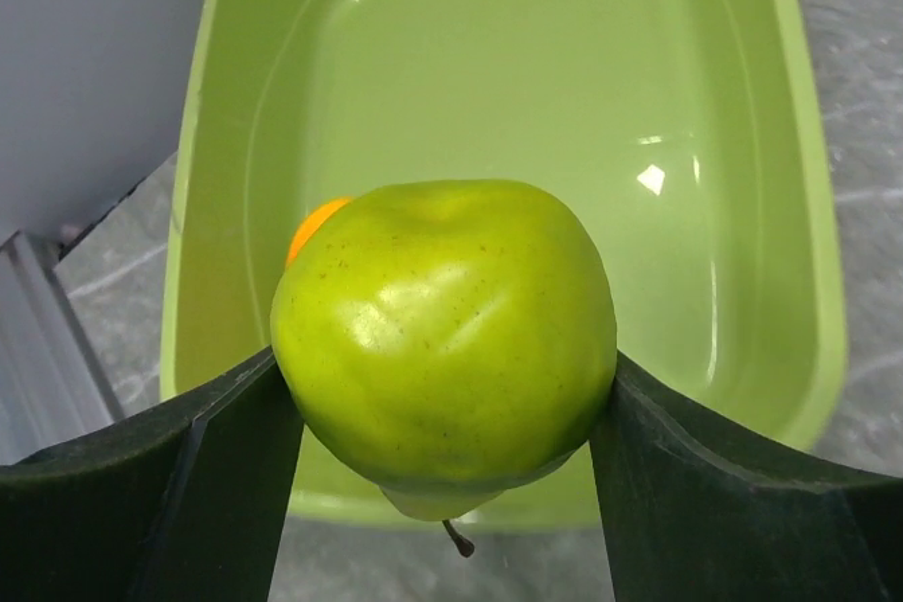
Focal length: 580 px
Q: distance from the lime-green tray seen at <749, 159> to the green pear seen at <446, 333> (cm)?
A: The actual distance between the lime-green tray seen at <749, 159> and the green pear seen at <446, 333> is close to 21.2 cm.
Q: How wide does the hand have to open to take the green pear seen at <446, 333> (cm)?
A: A gripper closing on the green pear seen at <446, 333> needs an opening of about 6.5 cm.
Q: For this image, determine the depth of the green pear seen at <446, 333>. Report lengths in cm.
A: The green pear seen at <446, 333> is at a depth of 9.8 cm.
